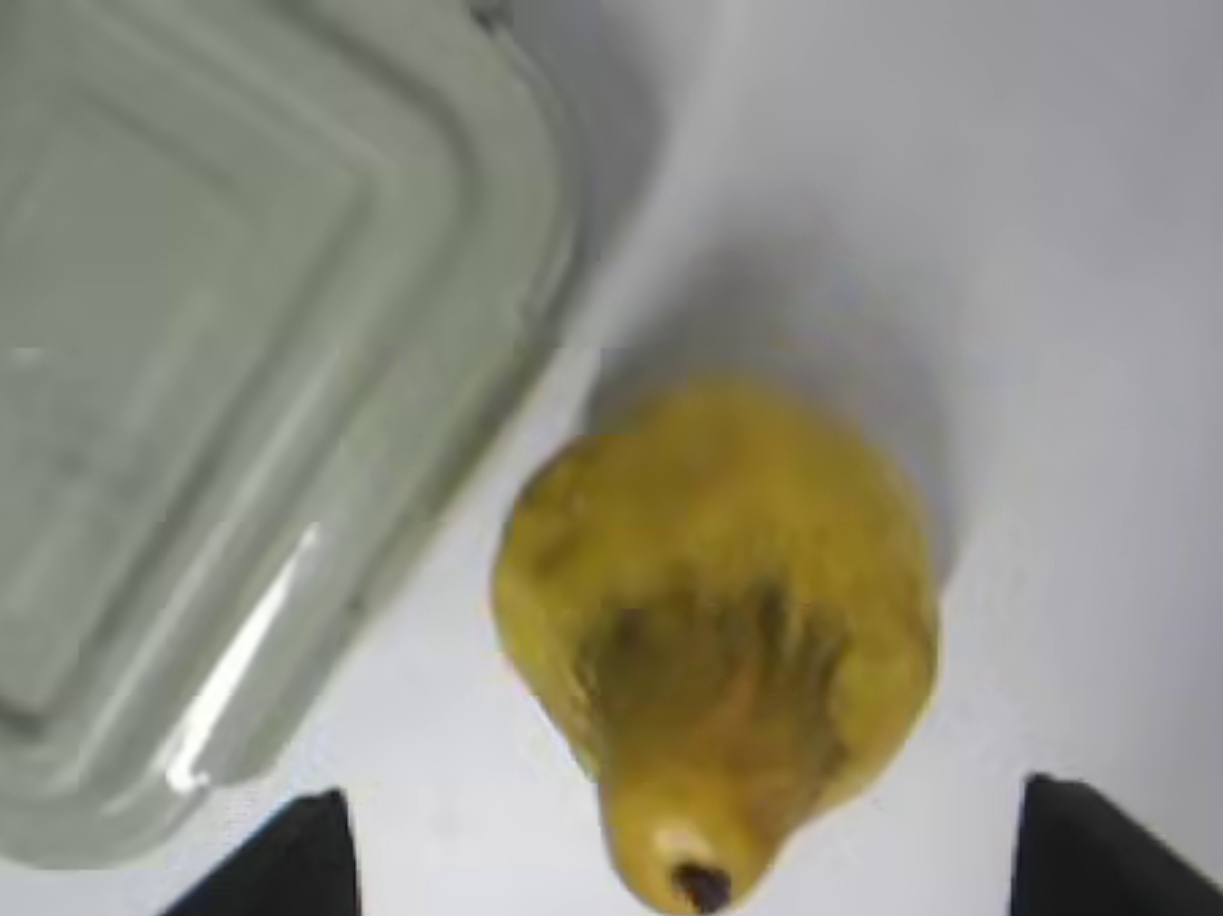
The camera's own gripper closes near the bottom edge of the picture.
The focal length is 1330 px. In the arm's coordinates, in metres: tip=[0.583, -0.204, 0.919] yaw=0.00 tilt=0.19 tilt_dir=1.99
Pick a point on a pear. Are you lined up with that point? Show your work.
Pear: pixel (732, 615)
Spot straight below the gripper: (701, 720)
Gap right in the picture ≈ 0.003 m
Gap up in the picture ≈ 0.009 m
Picture right, in the arm's axes = (cos(yaw), sin(yaw)) = (cos(0.00), sin(0.00)) = (1.000, 0.000)
Picture up, in the arm's axes = (-sin(yaw), cos(yaw)) = (0.000, 1.000)
Move = gap right * picture right + gap up * picture up = 0.003 * (1.000, 0.000) + 0.009 * (0.000, 1.000) = (0.003, 0.009) m
Goal = tip + move = (0.583, -0.204) + (0.003, 0.009) = (0.586, -0.195) m
Distance to move = sqrt(0.003^2 + 0.009^2) = 0.009 m
Lined up (within 0.02 m)? 0.009 < 0.02, so yes
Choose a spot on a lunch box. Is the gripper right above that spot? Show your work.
Lunch box: pixel (118, 409)
Spot straight below the gripper: (701, 720)
Gap right in the picture ≈ -0.081 m
Gap up in the picture ≈ 0.035 m
Picture right, in the arm's axes = (cos(yaw), sin(yaw)) = (cos(0.00), sin(0.00)) = (1.000, 0.000)
Picture up, in the arm's axes = (-sin(yaw), cos(yaw)) = (0.000, 1.000)
Move = gap right * picture right + gap up * picture up = -0.081 * (1.000, 0.000) + 0.035 * (0.000, 1.000) = (-0.081, 0.035) m
Goal = tip + move = (0.583, -0.204) + (-0.081, 0.035) = (0.502, -0.169) m
Distance to move = sqrt((-0.081)^2 + 0.035^2) = 0.088 m
Lined up (within 0.02 m)? 0.088 >= 0.02, so no
